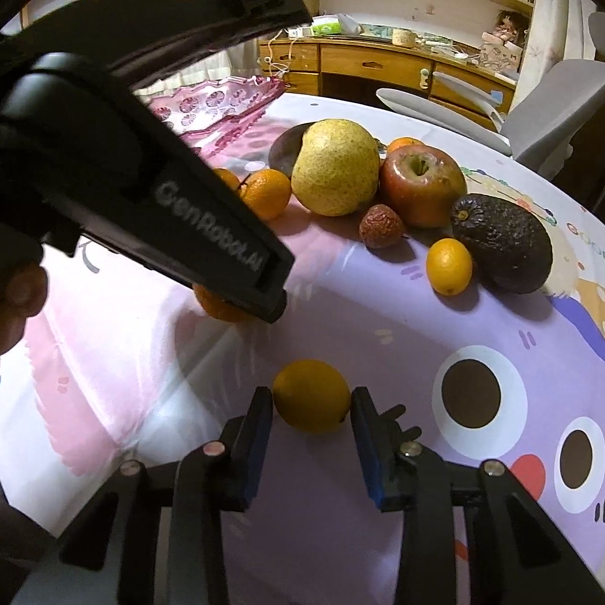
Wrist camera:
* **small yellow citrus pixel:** (311, 396)
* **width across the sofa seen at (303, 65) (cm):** no sofa visible
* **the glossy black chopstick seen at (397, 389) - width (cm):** not in the image
